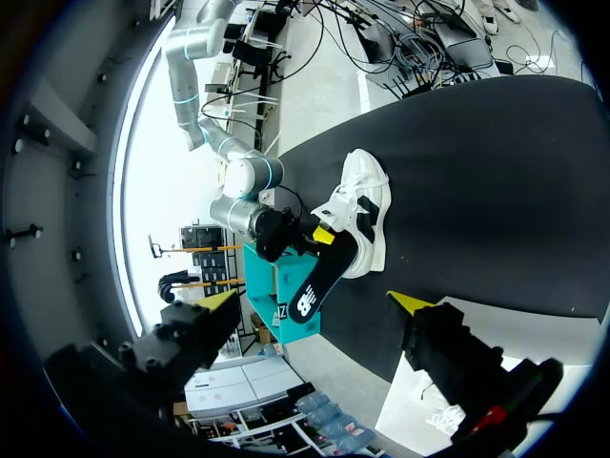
Q1. is the spot at pixel (350, 362) nearer to camera compared to the spot at pixel (206, 244)
Yes or no?
A1. yes

Q2. Tell me the distance from the camera to the spot at pixel (204, 291).
A2. 2.57 m

Q3. What's the camera depth reading for the spot at pixel (440, 143)?
A3. 0.30 m

Q4. Distance of the spot at pixel (331, 340) from the lens?
A4. 0.61 m

Q5. Which is the closer of the two, the spot at pixel (309, 107) or the spot at pixel (277, 379)?
A5. the spot at pixel (309, 107)

Q6. Distance from the spot at pixel (309, 107) to the spot at pixel (350, 362)?
A6. 2.74 m

